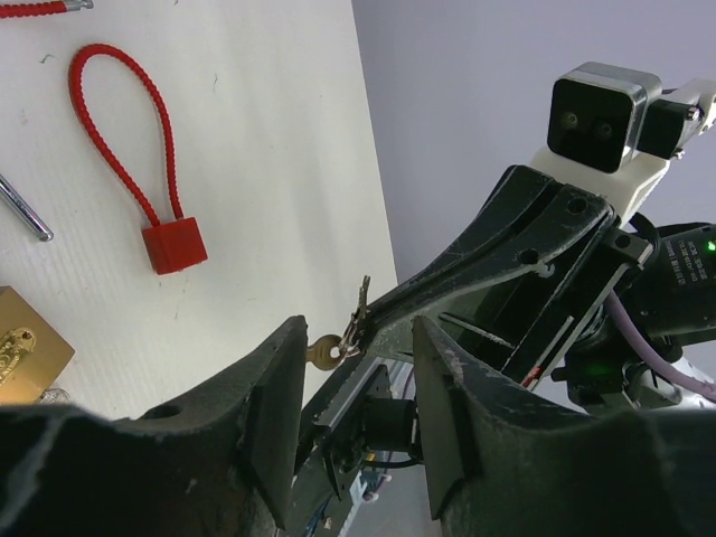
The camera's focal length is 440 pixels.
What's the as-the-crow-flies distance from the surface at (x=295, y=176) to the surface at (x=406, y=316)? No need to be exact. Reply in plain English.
The distance from the surface at (x=295, y=176) to the surface at (x=406, y=316) is 32cm.
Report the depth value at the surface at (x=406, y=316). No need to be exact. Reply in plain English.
The camera sees the surface at (x=406, y=316) at a depth of 17cm.
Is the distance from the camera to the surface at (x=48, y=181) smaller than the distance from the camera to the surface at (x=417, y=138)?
yes
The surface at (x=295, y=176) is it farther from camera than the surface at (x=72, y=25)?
yes
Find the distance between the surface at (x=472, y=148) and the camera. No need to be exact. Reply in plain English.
The photo places the surface at (x=472, y=148) at a depth of 70cm.
